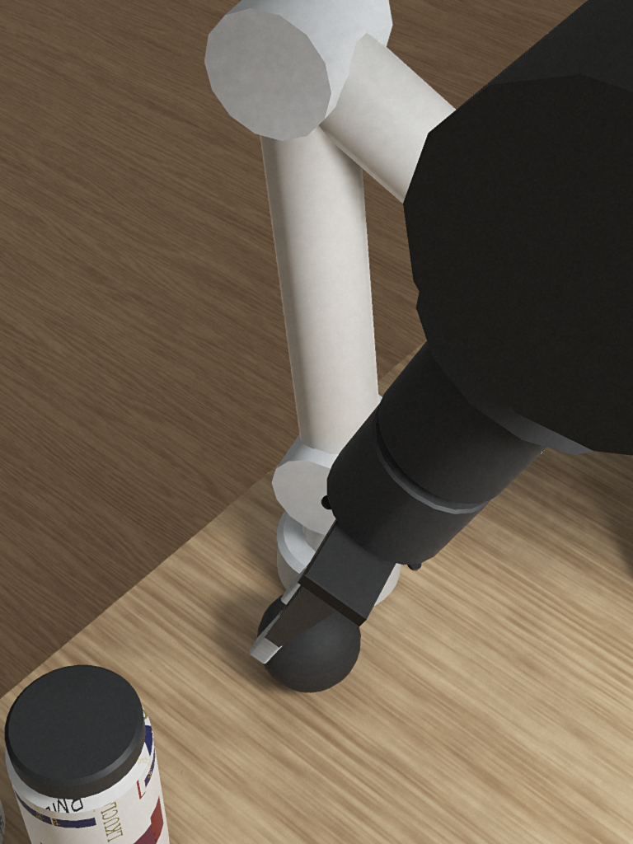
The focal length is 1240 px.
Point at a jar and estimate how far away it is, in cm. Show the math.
Location: (84, 761)
Edge pixels: (8, 772), (154, 749)
Size in pixels = √((154 - 8)² + (772 - 749)²) = 148 px
Physical size ≈ 6.3 cm
Distance from the camera = focal length × physical size / size in pixels = 1240 × 6.3 / 148 = 52.8 cm
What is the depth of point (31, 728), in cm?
52.5
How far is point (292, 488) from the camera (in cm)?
66.2
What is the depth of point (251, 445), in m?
1.725
